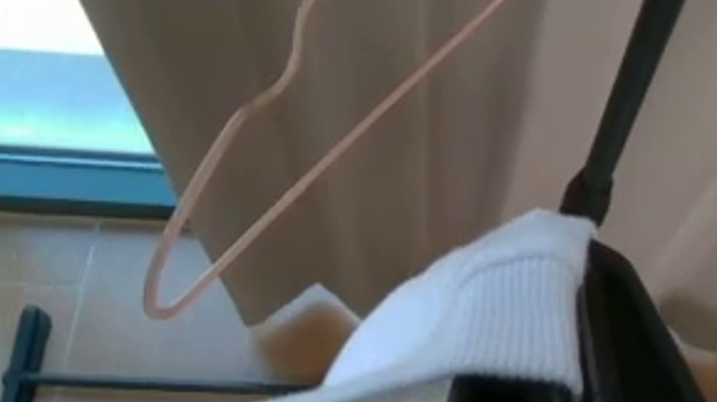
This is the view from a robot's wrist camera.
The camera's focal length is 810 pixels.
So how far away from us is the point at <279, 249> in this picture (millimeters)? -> 1176 millimeters
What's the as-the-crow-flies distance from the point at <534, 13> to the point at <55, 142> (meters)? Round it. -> 1.05 meters
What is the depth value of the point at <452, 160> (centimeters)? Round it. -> 95 centimeters
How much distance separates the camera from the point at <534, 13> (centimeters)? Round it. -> 64 centimeters
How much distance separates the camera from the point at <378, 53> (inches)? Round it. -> 31 inches
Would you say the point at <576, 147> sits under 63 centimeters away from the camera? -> no
